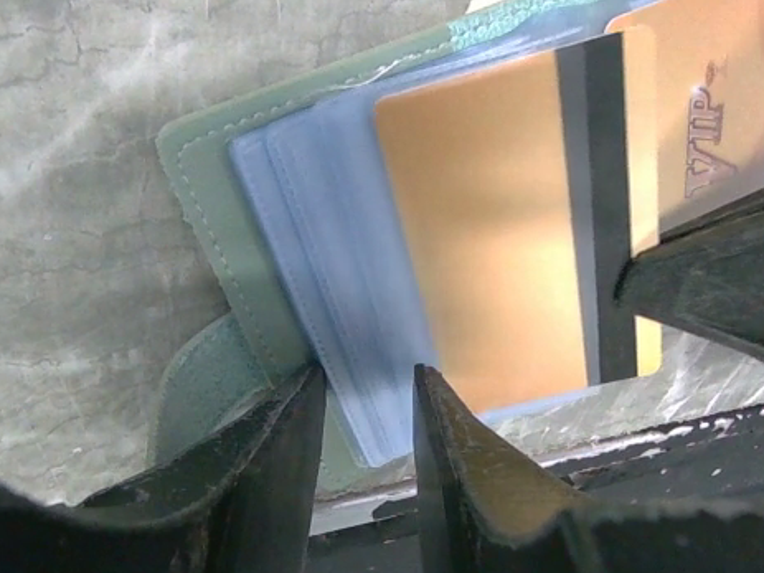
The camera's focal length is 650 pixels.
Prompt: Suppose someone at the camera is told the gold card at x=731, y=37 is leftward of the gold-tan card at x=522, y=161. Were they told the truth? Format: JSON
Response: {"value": "no"}

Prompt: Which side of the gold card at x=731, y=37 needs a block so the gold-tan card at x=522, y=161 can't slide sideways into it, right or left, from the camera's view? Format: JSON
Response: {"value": "left"}

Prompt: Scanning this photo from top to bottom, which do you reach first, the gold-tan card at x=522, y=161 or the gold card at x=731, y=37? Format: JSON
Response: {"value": "the gold card"}

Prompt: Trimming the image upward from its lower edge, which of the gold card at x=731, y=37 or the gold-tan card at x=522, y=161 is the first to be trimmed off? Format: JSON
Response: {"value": "the gold-tan card"}

